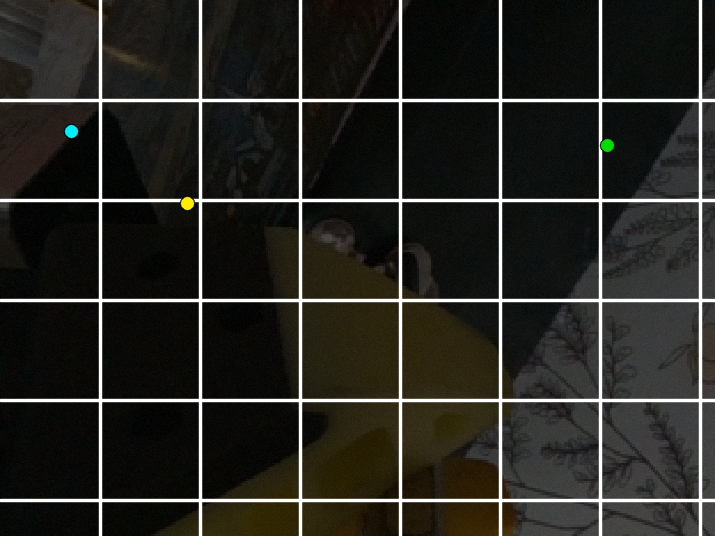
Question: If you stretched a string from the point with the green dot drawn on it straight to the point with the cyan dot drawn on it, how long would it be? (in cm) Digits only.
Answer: 11.4

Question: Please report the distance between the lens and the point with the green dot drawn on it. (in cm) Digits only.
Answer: 16.5

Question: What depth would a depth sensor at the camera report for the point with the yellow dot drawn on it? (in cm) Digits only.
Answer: 18.0

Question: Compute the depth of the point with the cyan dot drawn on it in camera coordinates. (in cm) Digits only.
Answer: 15.7

